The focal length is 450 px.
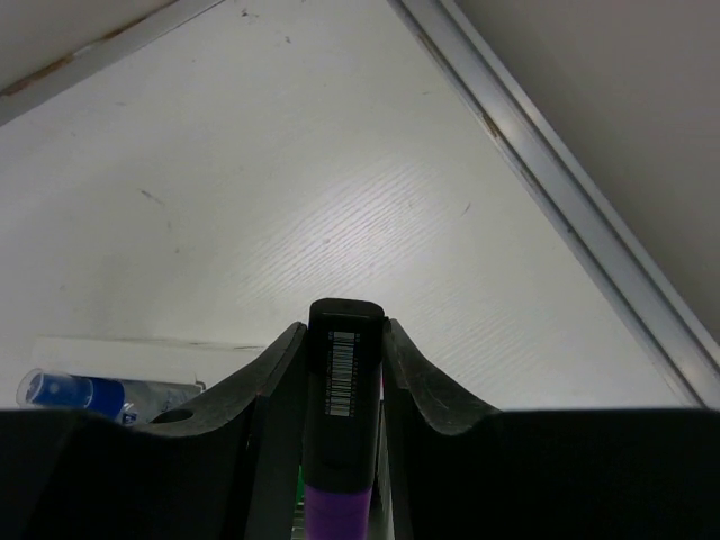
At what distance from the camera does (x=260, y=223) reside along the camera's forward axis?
35.2 centimetres

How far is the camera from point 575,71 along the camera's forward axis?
34.3cm

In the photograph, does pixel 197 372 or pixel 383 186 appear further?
pixel 383 186

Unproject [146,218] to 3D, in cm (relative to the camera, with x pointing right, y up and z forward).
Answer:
(-17.1, 4.3, 35.1)

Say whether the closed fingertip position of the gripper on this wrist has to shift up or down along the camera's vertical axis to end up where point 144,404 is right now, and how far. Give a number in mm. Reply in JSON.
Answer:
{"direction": "down", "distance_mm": 49}

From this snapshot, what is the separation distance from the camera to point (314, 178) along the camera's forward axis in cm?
35.8

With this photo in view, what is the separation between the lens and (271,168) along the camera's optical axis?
1.176ft

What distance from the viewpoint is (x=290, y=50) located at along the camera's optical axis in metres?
0.374

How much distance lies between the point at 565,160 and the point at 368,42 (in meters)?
0.196

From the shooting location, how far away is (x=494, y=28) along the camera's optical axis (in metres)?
0.388

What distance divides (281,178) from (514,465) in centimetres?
34.7

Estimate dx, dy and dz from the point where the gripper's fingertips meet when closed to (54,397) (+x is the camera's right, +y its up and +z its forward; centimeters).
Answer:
(-13.2, -3.6, 4.7)

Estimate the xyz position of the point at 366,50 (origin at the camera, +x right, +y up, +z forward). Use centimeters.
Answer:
(0.3, 18.9, 37.5)

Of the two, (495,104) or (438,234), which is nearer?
(438,234)

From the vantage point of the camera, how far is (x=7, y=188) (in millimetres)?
352

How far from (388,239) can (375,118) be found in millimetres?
102

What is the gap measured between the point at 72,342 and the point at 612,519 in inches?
9.51

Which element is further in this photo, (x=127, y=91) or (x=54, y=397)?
(x=127, y=91)

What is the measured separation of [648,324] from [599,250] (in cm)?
7.0

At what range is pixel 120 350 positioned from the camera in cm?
21.2

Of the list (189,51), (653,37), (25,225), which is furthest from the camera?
(189,51)

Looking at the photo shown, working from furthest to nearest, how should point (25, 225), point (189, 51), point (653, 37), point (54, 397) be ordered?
point (189, 51)
point (25, 225)
point (653, 37)
point (54, 397)

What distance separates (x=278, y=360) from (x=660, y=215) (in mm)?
364

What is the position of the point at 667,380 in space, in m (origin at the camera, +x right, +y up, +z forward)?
(0.239, -0.084, 0.344)

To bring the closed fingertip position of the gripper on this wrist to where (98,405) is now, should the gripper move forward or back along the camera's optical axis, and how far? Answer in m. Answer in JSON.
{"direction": "forward", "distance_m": 0.062}

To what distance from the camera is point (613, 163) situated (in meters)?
0.363

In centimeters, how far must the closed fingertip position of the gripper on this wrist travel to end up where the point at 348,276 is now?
19.9
